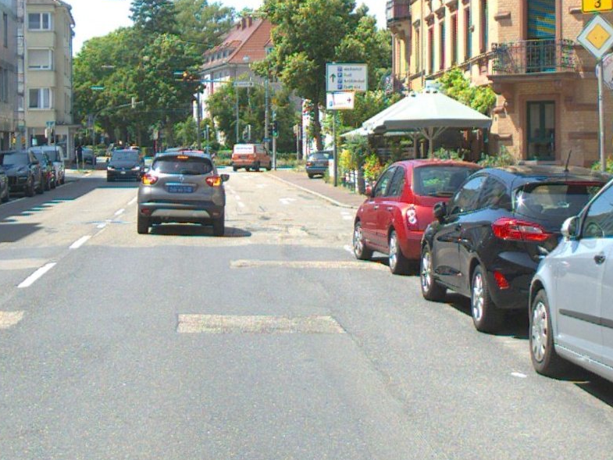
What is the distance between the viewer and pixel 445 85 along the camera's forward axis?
4775 cm

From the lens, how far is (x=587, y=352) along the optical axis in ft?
28.0

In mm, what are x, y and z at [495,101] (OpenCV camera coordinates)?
(6193, -4034, 41740)

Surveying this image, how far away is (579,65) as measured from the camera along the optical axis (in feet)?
130

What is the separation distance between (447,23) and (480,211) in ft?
129

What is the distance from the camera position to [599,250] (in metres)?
8.52

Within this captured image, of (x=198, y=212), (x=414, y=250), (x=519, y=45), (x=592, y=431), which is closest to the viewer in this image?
(x=592, y=431)

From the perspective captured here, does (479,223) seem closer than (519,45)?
Yes

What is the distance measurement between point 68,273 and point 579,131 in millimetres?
26473

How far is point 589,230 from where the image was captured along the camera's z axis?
8.82m

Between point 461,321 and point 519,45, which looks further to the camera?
point 519,45

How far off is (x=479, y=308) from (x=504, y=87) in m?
29.3

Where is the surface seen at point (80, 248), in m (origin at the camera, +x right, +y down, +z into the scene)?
(-3.72, 0.30, 20.69)

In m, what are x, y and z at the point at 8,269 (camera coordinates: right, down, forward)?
(-4.06, 0.51, 17.05)

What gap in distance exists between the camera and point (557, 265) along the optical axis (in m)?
9.27

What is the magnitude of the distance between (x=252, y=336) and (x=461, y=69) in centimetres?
3754

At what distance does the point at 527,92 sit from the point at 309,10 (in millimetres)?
40274

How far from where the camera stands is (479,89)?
43.8 meters

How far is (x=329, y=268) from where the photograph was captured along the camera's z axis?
17819 mm

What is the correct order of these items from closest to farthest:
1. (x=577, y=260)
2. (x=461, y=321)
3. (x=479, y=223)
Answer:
1. (x=577, y=260)
2. (x=479, y=223)
3. (x=461, y=321)

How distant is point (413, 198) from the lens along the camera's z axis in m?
17.2

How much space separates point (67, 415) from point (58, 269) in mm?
9513

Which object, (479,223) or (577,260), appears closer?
(577,260)
